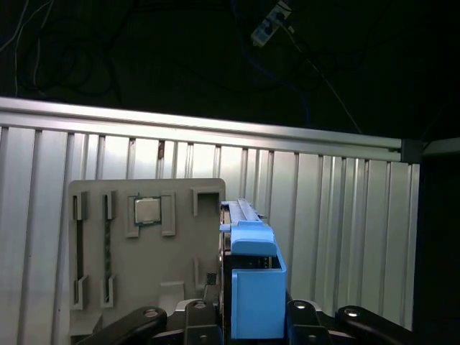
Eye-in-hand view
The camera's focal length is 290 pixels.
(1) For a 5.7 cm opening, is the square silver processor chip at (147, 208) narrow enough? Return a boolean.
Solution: True
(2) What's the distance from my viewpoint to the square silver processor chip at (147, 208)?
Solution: 37.8 cm.
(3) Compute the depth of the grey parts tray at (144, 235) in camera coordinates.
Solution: 38.3 cm.
